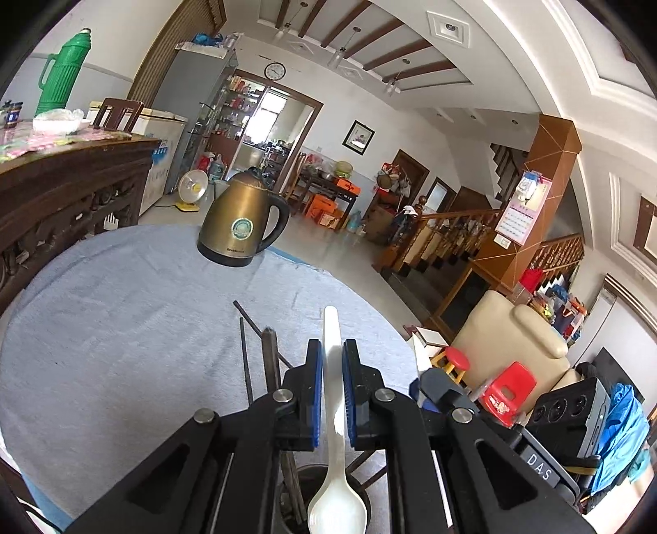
the holder @ x=312, y=477 z-depth (centimetres) = 15.7
estimated depth of the kettle @ x=242, y=222 (centimetres) = 53.7
foreground pick, the white spoon @ x=334, y=370 vs the point at x=220, y=238 = white spoon @ x=334, y=370
the point at x=134, y=212 distance to camera (centimetres) = 67.0
